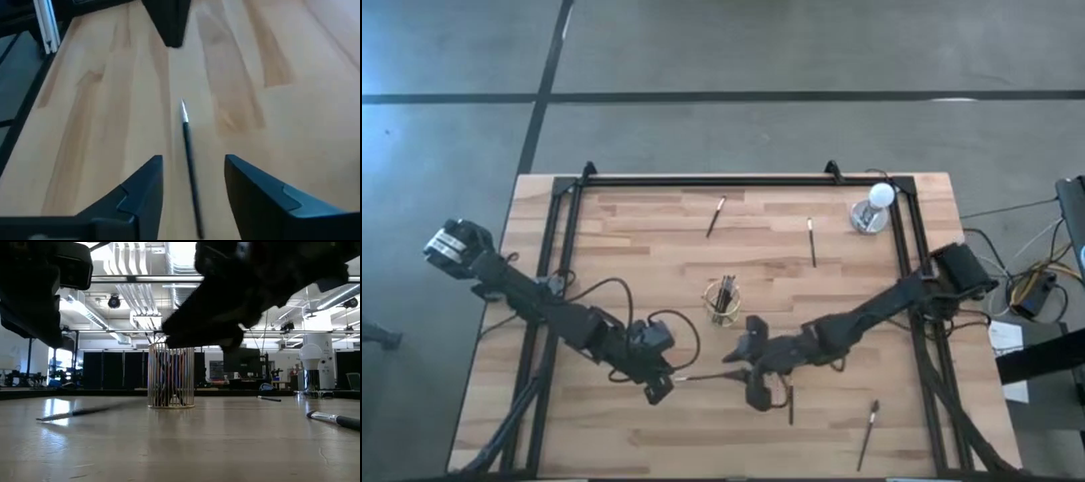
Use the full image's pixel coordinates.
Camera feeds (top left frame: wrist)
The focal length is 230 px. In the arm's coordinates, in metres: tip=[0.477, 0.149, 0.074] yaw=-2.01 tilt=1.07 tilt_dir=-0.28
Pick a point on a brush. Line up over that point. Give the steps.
Brush: pixel (190, 161)
Going straight down, the gripper lands at: (222, 219)
Gap right in the picture ≈ -0.021 m
Gap up in the picture ≈ 0.050 m
Picture right, in the arm's axes = (cos(yaw), sin(yaw)) = (cos(-2.01), sin(-2.01)) = (-0.425, -0.905)
Picture up, in the arm's axes = (-sin(yaw), cos(yaw)) = (0.905, -0.425)
Move = gap right × picture right + gap up × picture up = -0.021 × (-0.425, -0.905) + 0.050 × (0.905, -0.425) = (0.054, -0.002) m
Goal = tip + move = (0.477, 0.149) + (0.054, -0.002) = (0.531, 0.147) m
Distance to move = √(0.054² + (-0.002)²) = 0.054 m
Lined up to begin with (within 0.02 m)? 0.054 ≥ 0.02, so no
